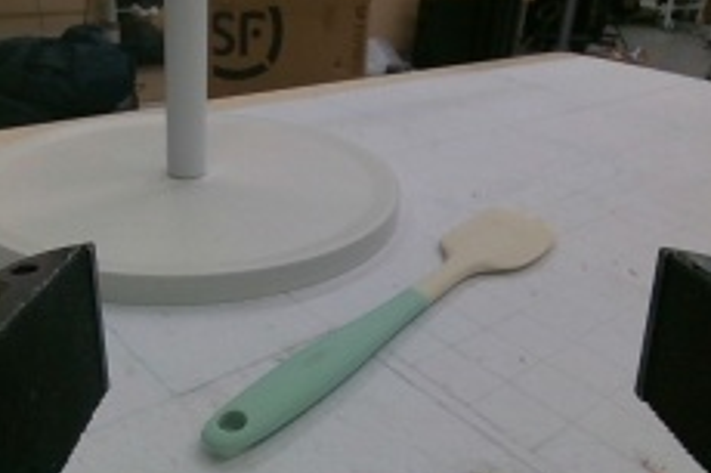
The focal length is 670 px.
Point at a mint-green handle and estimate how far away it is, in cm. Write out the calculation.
Pixel: (298, 381)
Edge pixels: (301, 351), (330, 391)
Span in the image = sqrt((330 - 301)^2 + (391 - 351)^2) = 49 px
Real span: about 1.6 cm
Distance from the camera = focal length * real span / span in the image = 670 * 1.6 / 49 = 21.9 cm
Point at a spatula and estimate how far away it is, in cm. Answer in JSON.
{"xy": [499, 239], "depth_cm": 31.2}
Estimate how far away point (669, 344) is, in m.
0.096
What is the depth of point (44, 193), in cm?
30.8
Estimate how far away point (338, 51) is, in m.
2.025
